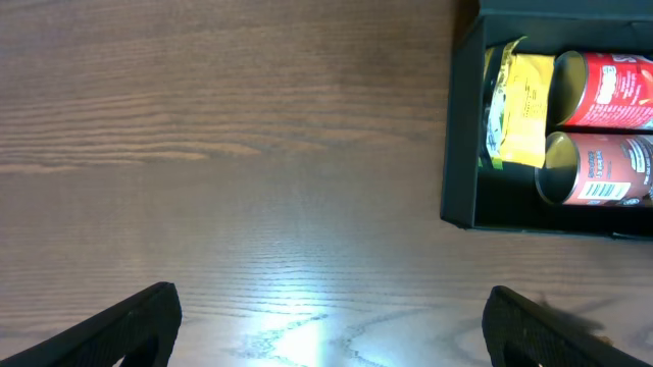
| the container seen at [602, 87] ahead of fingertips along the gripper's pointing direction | 21.5 centimetres. |
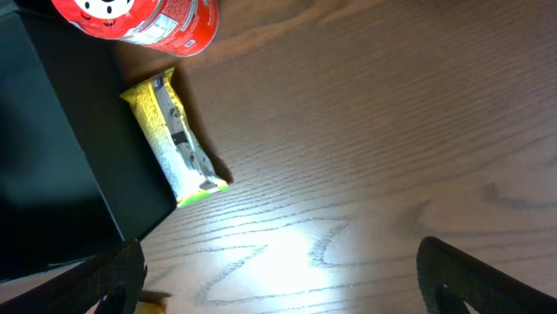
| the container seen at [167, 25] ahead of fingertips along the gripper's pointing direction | 12.3 centimetres. |
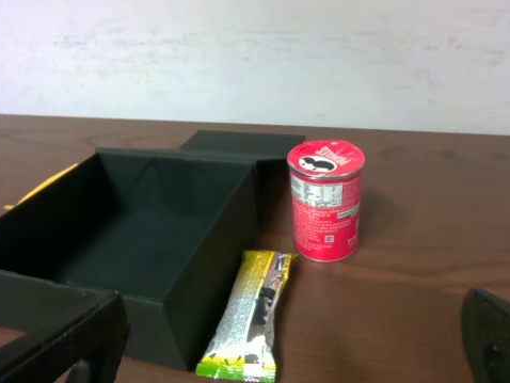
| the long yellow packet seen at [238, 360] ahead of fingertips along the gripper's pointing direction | 10.3 centimetres. |
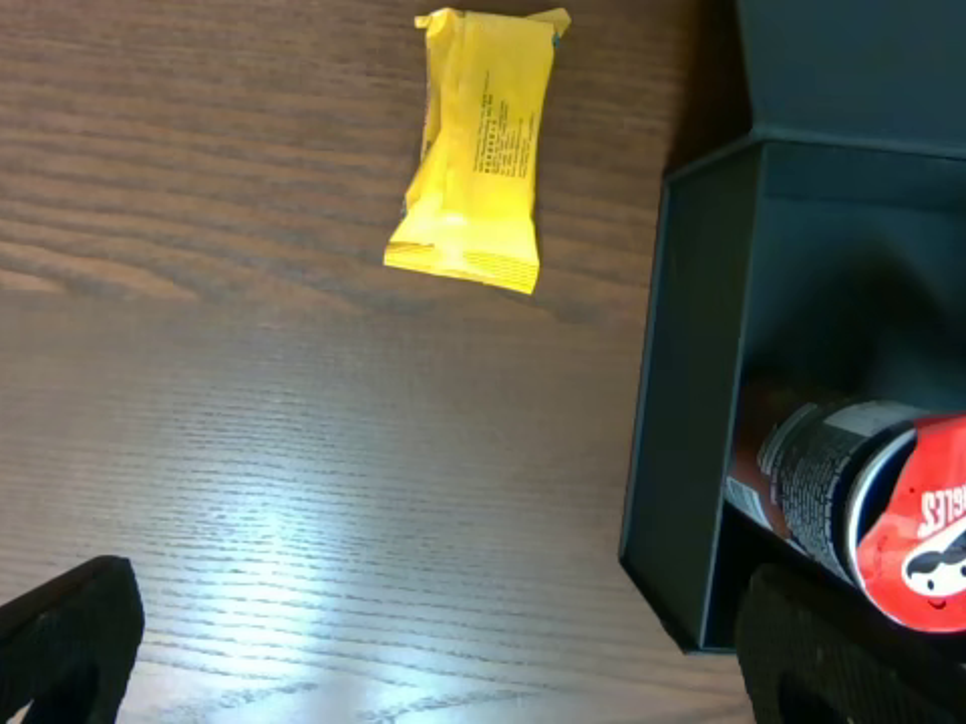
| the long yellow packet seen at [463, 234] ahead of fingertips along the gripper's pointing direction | 19.5 centimetres. |
